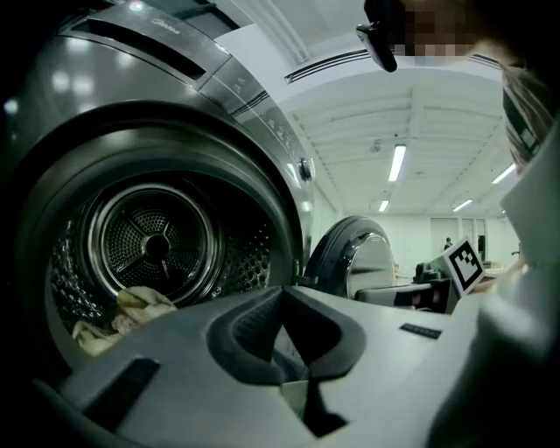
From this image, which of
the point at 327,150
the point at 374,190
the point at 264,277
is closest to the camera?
the point at 264,277

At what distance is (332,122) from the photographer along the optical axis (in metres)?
1.769

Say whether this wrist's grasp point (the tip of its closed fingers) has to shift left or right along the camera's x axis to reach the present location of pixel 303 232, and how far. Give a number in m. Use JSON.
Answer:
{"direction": "right", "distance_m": 0.047}

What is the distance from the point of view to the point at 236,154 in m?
0.153

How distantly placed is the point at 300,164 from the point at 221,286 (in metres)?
0.585

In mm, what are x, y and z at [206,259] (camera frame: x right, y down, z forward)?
(-345, 168, 556)

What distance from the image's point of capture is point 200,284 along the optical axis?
51.2cm

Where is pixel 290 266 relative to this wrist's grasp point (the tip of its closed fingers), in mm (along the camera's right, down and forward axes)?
(17, 46, 185)

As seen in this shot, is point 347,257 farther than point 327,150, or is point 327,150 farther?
point 327,150

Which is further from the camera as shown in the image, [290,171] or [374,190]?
[374,190]

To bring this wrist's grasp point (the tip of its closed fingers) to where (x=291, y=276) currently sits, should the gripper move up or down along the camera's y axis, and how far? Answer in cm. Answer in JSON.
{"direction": "down", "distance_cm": 7.4}

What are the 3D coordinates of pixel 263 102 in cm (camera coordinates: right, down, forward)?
(-2.6, -19.4, 16.7)

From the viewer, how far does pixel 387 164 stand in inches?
91.82

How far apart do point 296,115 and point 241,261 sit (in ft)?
7.651

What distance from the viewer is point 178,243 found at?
469 mm

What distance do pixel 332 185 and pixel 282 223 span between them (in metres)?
4.076

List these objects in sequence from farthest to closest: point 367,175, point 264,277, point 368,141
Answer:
point 367,175, point 368,141, point 264,277

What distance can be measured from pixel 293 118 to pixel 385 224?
523.1cm

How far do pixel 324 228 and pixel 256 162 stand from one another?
4.001m

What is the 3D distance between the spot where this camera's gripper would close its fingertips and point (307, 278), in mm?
207

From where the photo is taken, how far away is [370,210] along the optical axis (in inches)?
194.09

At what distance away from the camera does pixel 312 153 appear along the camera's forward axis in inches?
99.59

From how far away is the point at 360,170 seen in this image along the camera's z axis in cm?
283.6

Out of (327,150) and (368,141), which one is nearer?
(368,141)

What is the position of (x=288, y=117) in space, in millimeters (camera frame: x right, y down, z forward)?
(127, -1658, 1735)

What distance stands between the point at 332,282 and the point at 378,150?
241.9cm

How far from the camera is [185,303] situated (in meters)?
0.440
